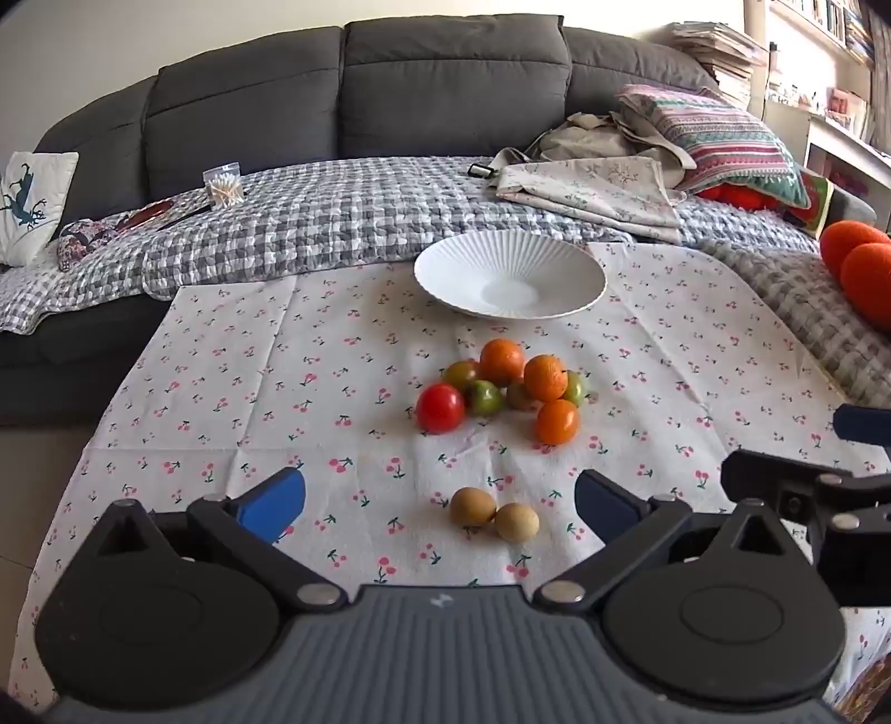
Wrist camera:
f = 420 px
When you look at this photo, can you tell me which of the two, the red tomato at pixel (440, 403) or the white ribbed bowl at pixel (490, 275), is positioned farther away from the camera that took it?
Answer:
the white ribbed bowl
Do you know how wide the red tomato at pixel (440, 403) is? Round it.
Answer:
4 centimetres
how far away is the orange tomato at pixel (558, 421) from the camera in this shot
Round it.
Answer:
30 centimetres
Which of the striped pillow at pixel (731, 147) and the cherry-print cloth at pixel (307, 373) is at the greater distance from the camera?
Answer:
the striped pillow
